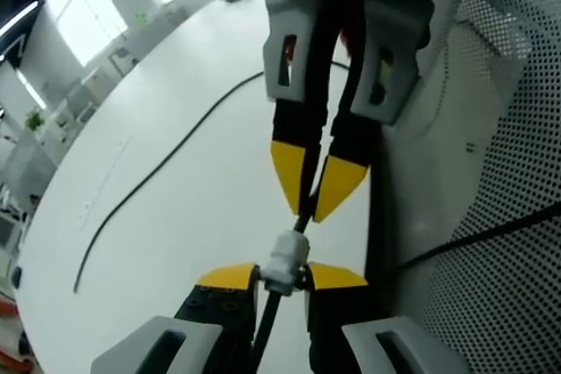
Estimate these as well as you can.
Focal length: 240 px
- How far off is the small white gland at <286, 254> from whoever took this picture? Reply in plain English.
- The camera is 10.6 centimeters from the small white gland at <286, 254>.
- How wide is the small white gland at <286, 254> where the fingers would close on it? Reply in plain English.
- Probably around 1.6 centimeters.
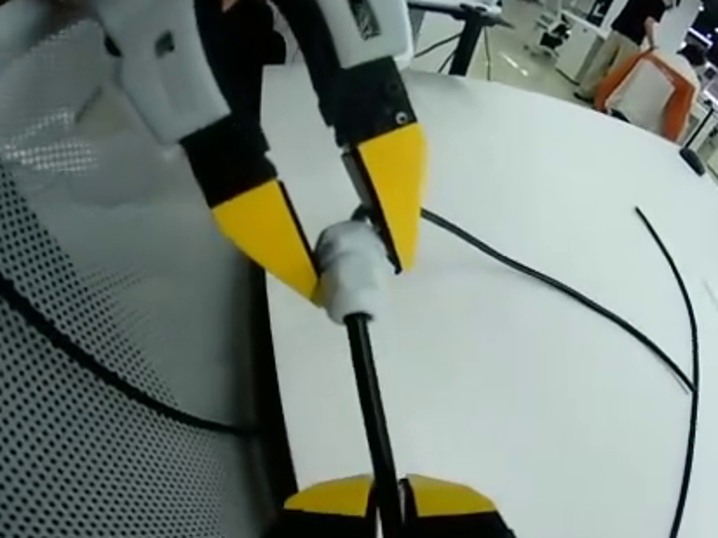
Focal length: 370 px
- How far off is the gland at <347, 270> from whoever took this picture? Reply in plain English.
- The camera is 10.7 centimeters from the gland at <347, 270>.
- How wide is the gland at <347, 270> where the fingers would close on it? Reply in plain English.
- Probably around 2.3 centimeters.
